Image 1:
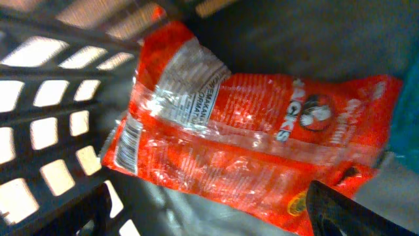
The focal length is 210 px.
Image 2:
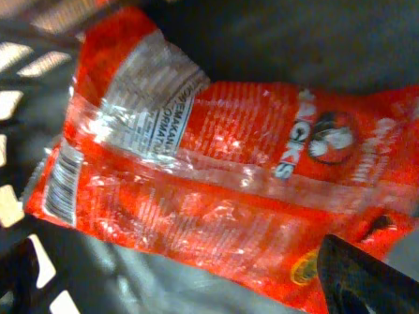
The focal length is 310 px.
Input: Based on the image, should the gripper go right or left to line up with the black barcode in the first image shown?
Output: left
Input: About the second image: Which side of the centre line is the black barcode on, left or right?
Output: left
